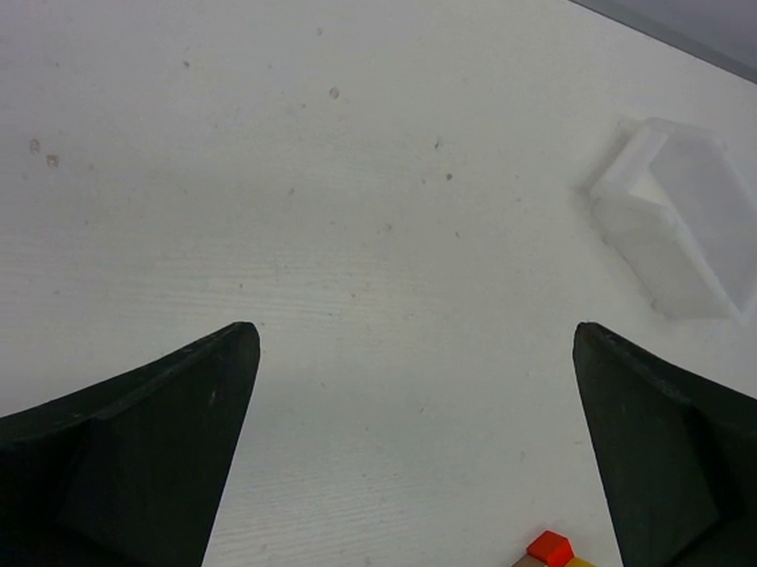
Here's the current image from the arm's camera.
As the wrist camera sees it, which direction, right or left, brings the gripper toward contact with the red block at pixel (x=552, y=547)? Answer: right
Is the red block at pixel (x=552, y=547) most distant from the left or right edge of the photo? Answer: left
